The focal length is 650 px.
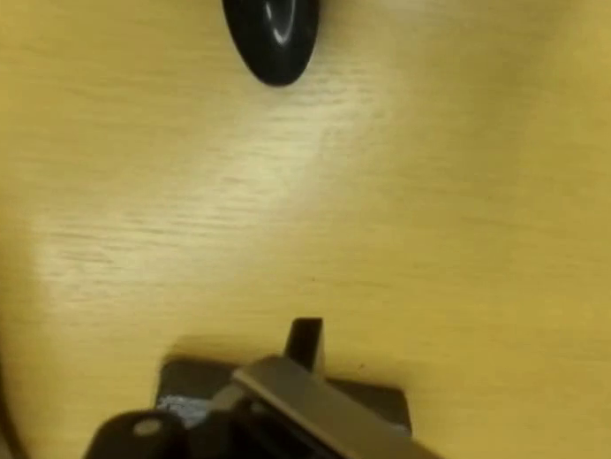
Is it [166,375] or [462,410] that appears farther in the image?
[462,410]

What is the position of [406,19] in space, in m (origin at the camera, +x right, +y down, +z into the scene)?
(0.041, -0.083, 0.258)

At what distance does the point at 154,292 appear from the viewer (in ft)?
1.027

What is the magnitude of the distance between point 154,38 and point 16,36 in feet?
0.165

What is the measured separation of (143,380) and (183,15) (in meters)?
0.181

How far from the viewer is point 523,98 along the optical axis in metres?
0.273

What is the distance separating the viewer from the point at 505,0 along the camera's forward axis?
0.836 ft

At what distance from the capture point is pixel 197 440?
0.108m

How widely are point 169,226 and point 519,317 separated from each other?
0.179 meters

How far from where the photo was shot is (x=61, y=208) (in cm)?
29.3

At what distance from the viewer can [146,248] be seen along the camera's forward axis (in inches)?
11.92

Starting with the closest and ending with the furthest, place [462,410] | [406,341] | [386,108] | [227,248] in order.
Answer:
[386,108], [227,248], [406,341], [462,410]

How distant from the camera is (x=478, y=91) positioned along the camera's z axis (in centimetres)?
27.1

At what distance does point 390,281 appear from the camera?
0.313 metres

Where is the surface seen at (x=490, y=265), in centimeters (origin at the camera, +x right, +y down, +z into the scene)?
(9.1, 1.8, 31.0)

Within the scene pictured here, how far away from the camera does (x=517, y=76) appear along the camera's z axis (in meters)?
0.268

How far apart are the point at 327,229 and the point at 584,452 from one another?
218mm

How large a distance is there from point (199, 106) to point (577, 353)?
23.2cm

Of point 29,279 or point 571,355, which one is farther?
point 571,355

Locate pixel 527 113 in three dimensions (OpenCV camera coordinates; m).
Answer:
(0.097, -0.051, 0.276)

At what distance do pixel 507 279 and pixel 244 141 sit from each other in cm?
14.4

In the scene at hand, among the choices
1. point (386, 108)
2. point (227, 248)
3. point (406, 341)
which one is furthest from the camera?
point (406, 341)

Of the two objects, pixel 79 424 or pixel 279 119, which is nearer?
pixel 279 119
